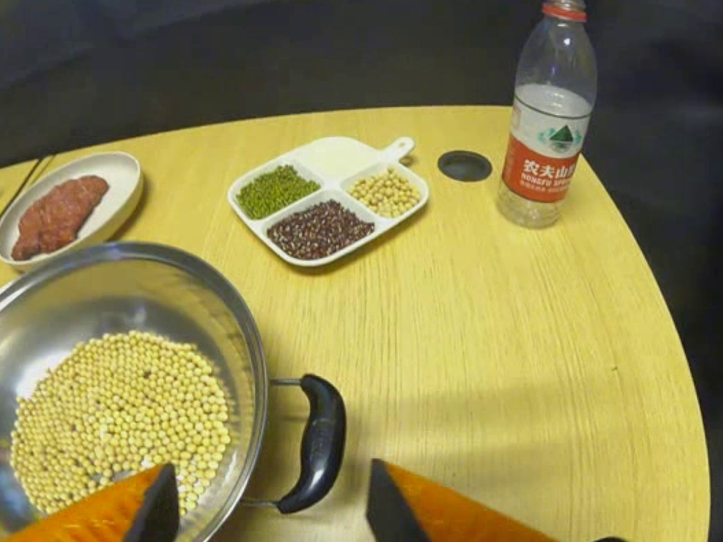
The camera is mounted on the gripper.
- lens-to-surface at (x=434, y=361) distance (meters): 0.288
- the surface at (x=528, y=63) vs the surface at (x=65, y=66) closest: surface at (x=528, y=63)
- depth at the surface at (x=581, y=66) (meters): 0.255
- the surface at (x=362, y=6) camera distance (meters): 0.449
- nearer the camera, the surface at (x=512, y=482) or the surface at (x=210, y=131): surface at (x=512, y=482)
- direct distance the surface at (x=65, y=66)–the surface at (x=434, y=361) (meters): 0.657
